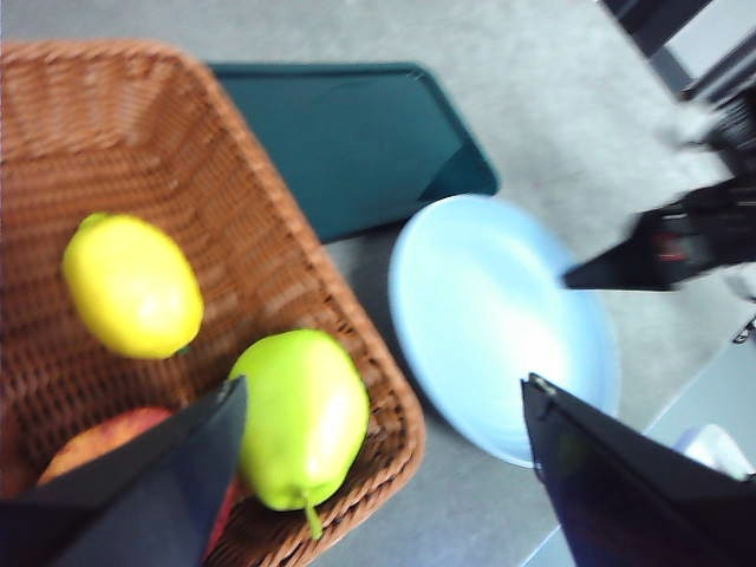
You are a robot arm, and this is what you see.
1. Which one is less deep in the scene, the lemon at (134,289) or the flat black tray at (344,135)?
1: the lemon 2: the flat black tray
1: the lemon
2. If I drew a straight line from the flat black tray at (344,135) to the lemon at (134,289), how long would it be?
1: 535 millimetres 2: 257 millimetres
2: 257 millimetres
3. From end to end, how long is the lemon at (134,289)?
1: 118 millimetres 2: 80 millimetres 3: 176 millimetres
2: 80 millimetres
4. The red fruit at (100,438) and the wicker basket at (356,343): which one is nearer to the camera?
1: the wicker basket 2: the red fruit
2: the red fruit
